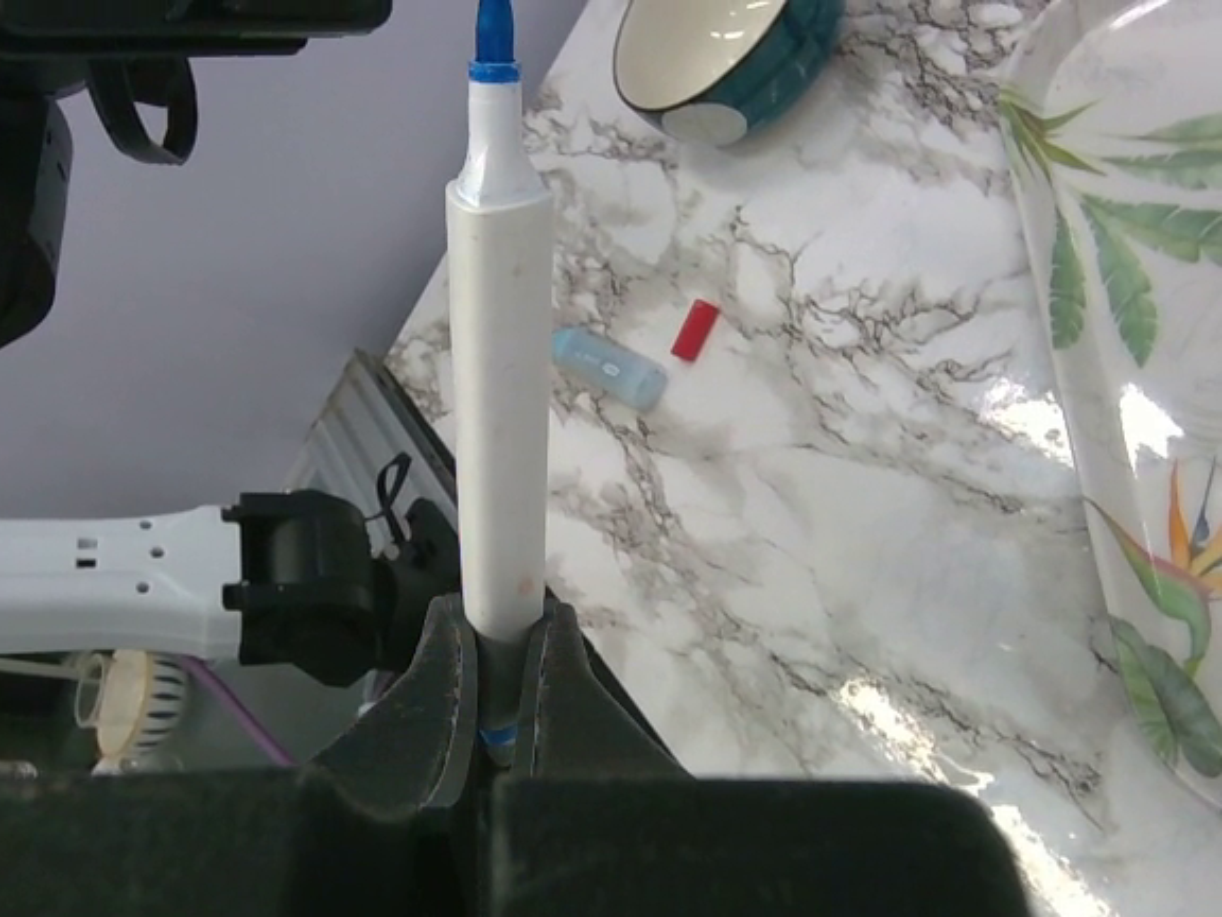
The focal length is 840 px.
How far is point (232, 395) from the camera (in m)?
0.67
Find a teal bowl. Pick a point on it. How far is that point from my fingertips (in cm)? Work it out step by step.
Where the fingertips would meet: at (514, 624), depth ≈ 14.9 cm
Teal bowl: at (692, 94), depth ≈ 41.3 cm
Forward = object depth − fingertip depth = 41.3 − 14.9 = 26.4 cm
Right of the fingertips ≈ 7.8 cm
Down from the fingertips ≈ -22.9 cm
Straight-line distance = √(forward² + right² + down²) = √(26.4² + 7.8² + (-22.9)²) = 35.8 cm
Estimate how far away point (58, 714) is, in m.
2.54
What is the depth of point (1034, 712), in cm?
27.8
